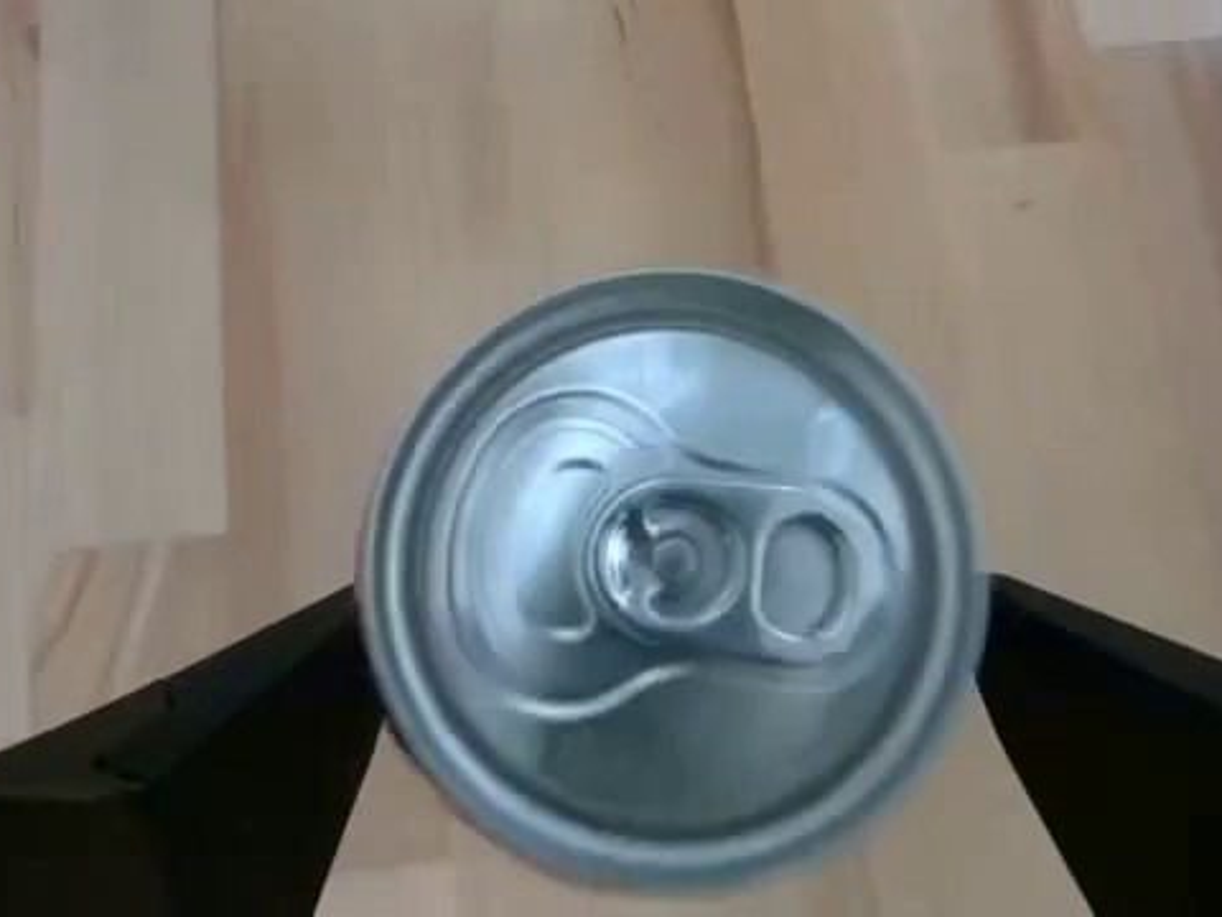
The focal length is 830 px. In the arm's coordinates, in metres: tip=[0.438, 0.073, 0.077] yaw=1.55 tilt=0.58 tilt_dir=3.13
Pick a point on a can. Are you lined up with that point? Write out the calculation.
Can: at (673, 594)
Going straight down, the gripper lands at: (695, 604)
Error right in the image ≈ -0.004 m
Error up in the image ≈ 0.000 m
Image right, in the arm's axes = (cos(yaw), sin(yaw)) = (cos(1.55), sin(1.55)) = (0.021, 1.000)
Image up, in the arm's axes = (-sin(yaw), cos(yaw)) = (-1.000, 0.021)
Move = error right × image right + error up × image up = -0.004 × (0.021, 1.000) + 0.000 × (-1.000, 0.021) = (0.000, -0.004) m
New position = tip + move = (0.438, 0.073) + (0.000, -0.004) = (0.438, 0.069) m
Distance to move = √(0.000² + (-0.004)²) = 0.004 m
Lined up (within 0.02 m)? 0.004 < 0.02, so yes
